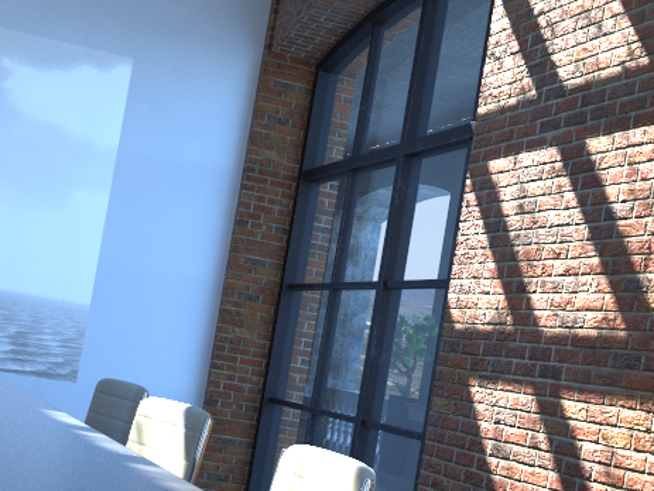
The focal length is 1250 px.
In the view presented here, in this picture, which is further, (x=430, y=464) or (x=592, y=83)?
(x=430, y=464)

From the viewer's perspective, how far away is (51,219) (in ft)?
28.5

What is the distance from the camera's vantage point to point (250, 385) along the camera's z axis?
906cm

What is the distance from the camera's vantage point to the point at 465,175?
6.76 m

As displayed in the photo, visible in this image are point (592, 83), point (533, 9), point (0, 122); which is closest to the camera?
point (592, 83)

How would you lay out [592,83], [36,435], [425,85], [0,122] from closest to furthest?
[36,435] < [592,83] < [425,85] < [0,122]

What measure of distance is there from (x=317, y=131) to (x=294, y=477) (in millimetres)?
6425

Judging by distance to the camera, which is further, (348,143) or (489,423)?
(348,143)

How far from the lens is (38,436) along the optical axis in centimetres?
325

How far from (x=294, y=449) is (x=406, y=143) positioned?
15.3 feet

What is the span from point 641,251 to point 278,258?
5040mm

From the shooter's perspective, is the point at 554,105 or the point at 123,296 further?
the point at 123,296

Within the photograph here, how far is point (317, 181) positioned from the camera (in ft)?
29.9

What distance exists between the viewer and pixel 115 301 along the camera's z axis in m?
8.84

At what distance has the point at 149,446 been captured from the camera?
166 inches

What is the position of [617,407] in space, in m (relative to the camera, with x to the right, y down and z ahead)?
(0.98, 0.55, 4.30)

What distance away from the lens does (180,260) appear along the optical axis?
9.01 m

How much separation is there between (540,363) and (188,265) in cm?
460

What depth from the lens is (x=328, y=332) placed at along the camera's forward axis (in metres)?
8.27

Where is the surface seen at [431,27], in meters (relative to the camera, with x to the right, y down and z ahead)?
(0.62, -1.31, 7.64)

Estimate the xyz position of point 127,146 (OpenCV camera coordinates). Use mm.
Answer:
(-1427, -713, 8913)

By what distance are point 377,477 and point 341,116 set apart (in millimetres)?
2844

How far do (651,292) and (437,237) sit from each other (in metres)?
2.83
